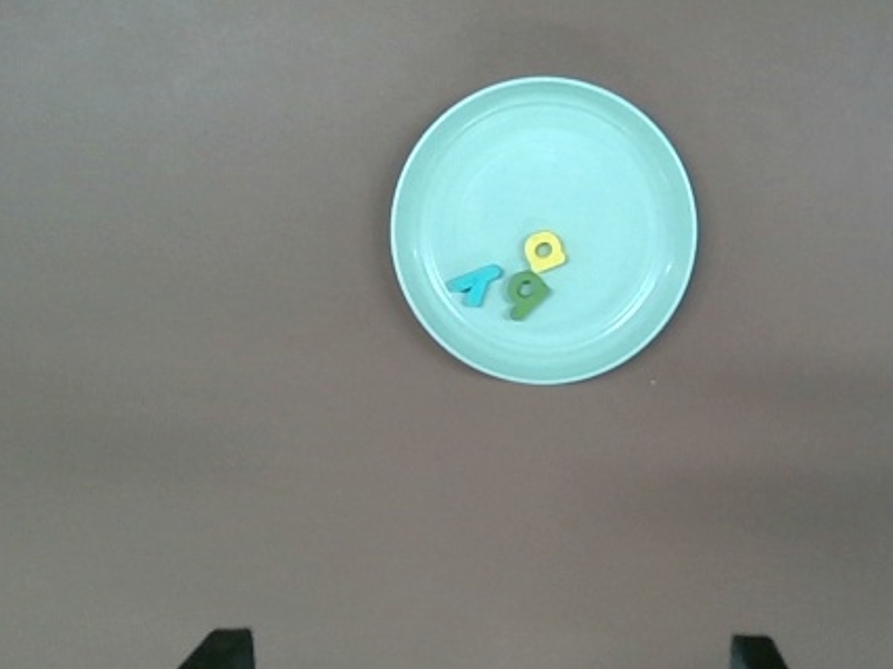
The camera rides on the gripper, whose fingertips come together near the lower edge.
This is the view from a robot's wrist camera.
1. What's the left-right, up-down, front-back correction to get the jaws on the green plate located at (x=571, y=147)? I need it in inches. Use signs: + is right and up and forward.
+1.1, +6.1, +15.3
